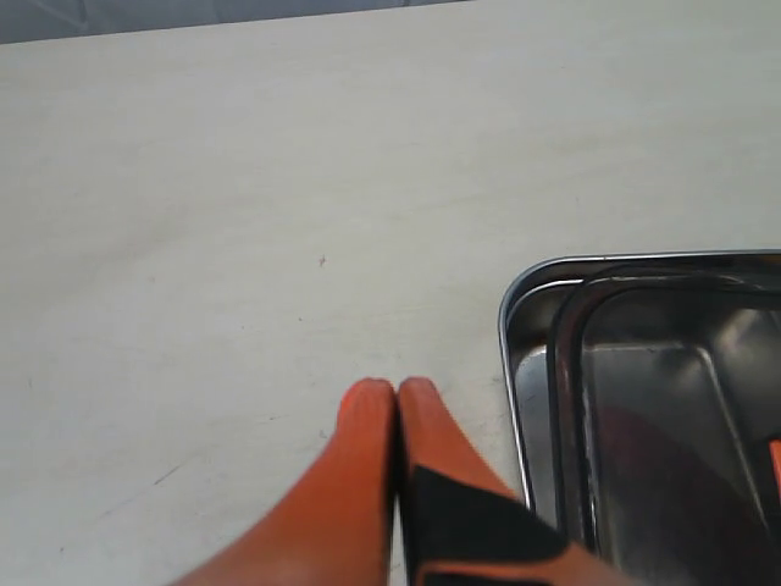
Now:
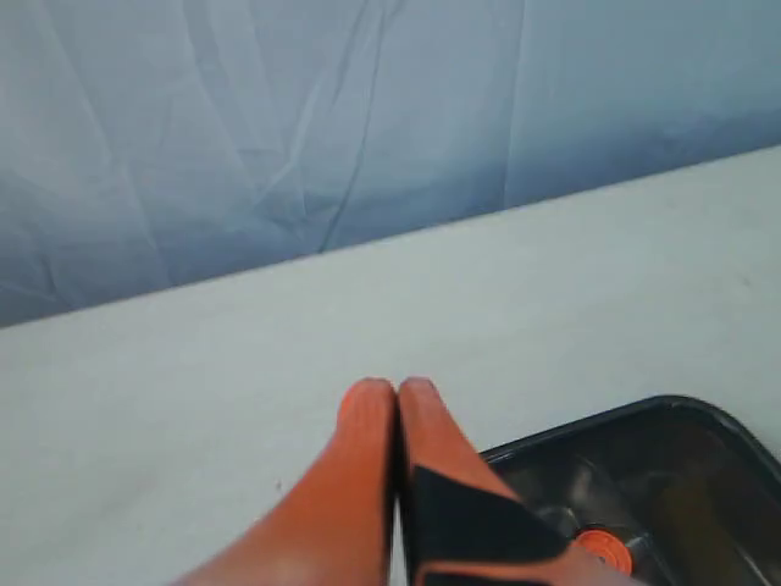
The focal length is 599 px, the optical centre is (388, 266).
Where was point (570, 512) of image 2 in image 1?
[708, 351]
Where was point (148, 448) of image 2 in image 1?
[198, 199]
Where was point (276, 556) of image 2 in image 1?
on the gripper
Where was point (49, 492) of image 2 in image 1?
[85, 228]
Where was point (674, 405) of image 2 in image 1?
out of view
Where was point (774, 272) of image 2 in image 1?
out of view
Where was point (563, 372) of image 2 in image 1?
[722, 189]
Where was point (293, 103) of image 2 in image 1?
out of view
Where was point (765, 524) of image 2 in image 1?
out of view
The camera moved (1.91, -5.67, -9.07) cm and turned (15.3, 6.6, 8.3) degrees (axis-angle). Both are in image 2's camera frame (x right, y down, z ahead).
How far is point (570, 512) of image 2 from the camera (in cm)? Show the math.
In image 1: (708, 351)
Lens distortion: small
With the camera's turn undone = (708, 351) rotated by (-15.3, -6.6, -8.3) degrees = (662, 470)
Parallax in x = 662 − 570 = 92 px
Pixels from centre = 662 − 388 = 274 px
Depth = (focal length × move right − pixels from centre × move ahead) ÷ parallax = (599 × 1.91 − 274 × (-9.07)) ÷ 92 = (1144.09 − (-2485.18)) ÷ 92 = 3629.27 ÷ 92 = 39.4 cm
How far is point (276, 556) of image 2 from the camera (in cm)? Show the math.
In image 1: it moves with the camera, so can't triangulate
Depth by eye ≈ 6.3 cm
